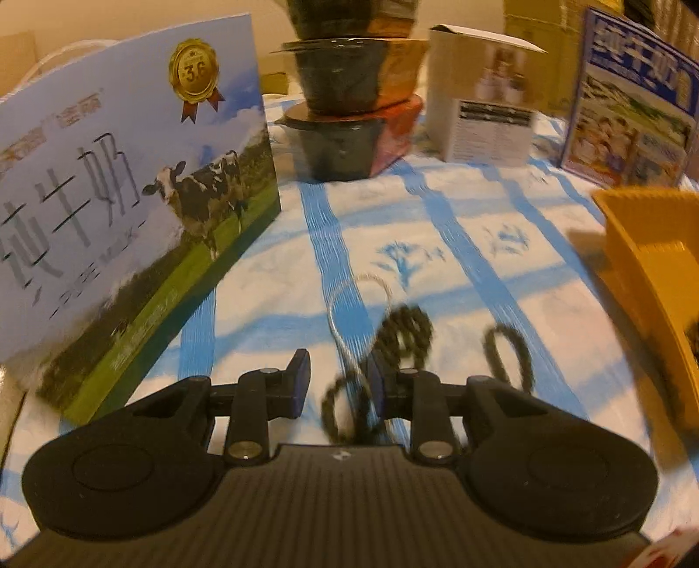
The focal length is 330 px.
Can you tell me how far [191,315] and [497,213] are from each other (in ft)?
1.029

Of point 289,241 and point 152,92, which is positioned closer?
point 152,92

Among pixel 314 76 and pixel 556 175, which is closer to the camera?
pixel 314 76

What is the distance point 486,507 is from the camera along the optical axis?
0.136 ft

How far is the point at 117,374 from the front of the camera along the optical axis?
0.561 feet

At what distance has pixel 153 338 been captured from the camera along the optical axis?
0.660 feet

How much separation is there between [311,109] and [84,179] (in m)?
0.269

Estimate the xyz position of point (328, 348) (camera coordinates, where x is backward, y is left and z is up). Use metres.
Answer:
(-0.211, 0.007, -0.047)

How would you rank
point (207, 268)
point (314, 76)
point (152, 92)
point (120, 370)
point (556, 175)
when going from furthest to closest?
1. point (556, 175)
2. point (314, 76)
3. point (207, 268)
4. point (120, 370)
5. point (152, 92)

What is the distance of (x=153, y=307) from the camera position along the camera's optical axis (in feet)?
0.643

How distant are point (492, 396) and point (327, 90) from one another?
31.9cm

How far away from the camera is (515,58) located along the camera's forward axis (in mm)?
293

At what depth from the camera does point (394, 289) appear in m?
0.247

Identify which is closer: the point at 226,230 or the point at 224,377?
the point at 224,377

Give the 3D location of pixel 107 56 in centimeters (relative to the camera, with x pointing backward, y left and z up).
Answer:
(-10.8, 12.2, 11.6)

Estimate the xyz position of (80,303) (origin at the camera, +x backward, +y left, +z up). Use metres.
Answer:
(-0.139, 0.145, -0.015)

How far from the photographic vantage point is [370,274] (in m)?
0.259

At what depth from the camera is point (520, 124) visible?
0.355 m

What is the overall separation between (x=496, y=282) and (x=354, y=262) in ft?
0.395

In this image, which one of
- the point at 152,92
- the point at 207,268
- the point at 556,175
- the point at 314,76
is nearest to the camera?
the point at 152,92

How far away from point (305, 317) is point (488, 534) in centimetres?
20.1

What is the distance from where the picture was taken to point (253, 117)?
241mm

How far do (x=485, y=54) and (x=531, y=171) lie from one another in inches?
7.10
